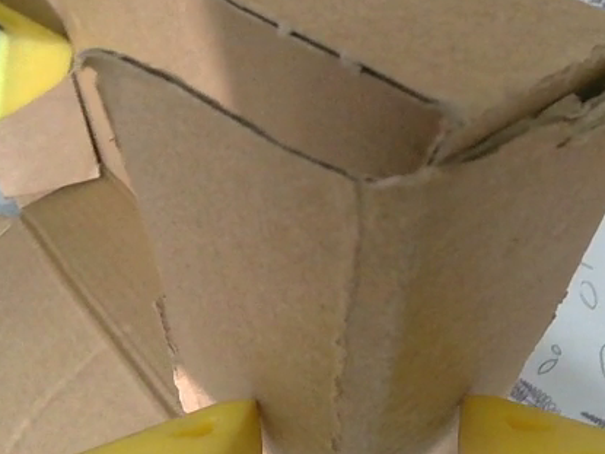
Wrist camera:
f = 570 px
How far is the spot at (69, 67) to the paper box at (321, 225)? 0.189m.
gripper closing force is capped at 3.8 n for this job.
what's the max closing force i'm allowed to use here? 3.8 n
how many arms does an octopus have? eight
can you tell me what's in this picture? a close-up of folded brown cardboard with torn edges between yellow gripper fingers, with more cardboard on the left and a white surface with dark drawn marks on the right.
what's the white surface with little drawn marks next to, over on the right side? a piece of brown cardboard
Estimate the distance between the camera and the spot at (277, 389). 0.084m.
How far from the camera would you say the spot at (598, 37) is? 0.060m.
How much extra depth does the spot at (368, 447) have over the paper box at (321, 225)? 0.020m.
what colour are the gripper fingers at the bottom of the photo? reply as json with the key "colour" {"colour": "yellow"}
